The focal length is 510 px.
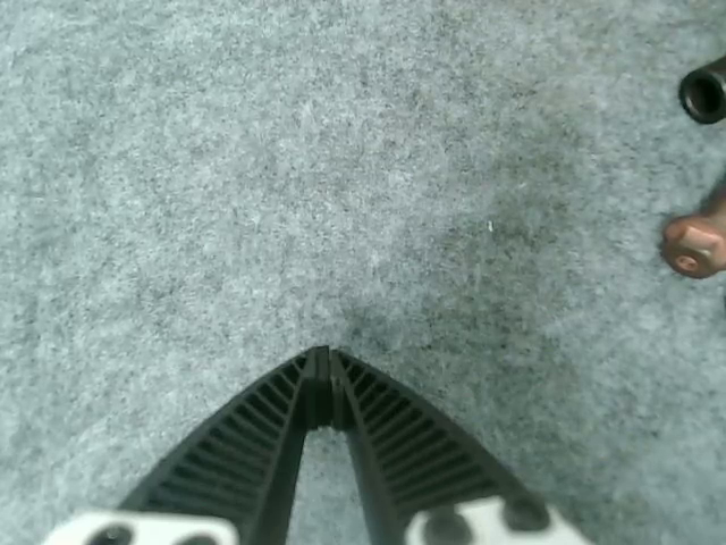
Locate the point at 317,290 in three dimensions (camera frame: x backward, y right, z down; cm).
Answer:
(-16.2, -1.4, 0.5)

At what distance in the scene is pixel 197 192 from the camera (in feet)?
0.56

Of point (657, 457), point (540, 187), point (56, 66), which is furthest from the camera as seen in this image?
point (56, 66)

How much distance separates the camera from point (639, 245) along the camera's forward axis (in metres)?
0.16

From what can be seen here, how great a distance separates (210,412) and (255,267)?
4.6 cm

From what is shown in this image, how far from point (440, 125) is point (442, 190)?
24 millimetres

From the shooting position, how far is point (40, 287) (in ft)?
0.55

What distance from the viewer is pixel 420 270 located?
16.1 cm

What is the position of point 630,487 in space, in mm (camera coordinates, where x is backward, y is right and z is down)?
(-142, 74, 60)

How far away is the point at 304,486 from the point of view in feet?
0.48

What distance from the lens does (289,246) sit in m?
0.17

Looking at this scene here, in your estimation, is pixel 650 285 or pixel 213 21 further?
pixel 213 21

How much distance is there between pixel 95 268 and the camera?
0.548 ft

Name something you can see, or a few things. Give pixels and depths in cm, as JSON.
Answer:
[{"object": "sleeve", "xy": [703, 94], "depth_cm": 16.3}]

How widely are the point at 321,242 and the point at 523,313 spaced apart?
0.07 meters

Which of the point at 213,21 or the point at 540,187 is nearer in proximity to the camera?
the point at 540,187

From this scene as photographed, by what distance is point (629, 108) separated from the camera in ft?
0.56

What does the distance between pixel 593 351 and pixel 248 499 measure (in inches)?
4.47
